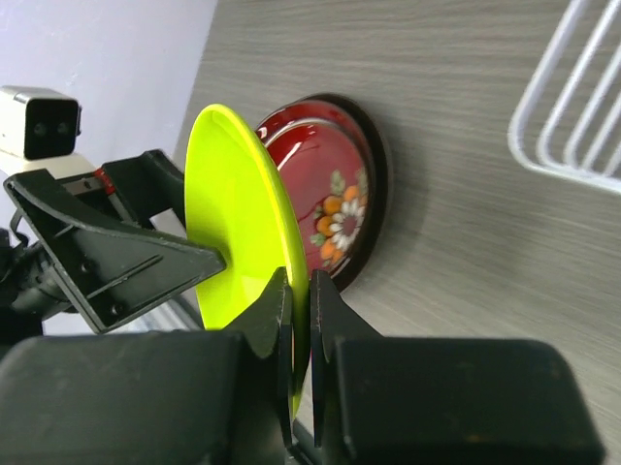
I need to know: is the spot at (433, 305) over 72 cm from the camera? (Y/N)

N.

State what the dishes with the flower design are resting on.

The grey wood-grain surface

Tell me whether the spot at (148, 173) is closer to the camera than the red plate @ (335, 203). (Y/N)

Y.

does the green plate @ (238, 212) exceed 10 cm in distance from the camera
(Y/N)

Y.

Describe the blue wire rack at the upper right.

The wire rack at the upper right is white, not blue.

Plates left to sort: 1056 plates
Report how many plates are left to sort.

1056 plates

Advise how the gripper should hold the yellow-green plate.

Firmly by its rim, without tilting

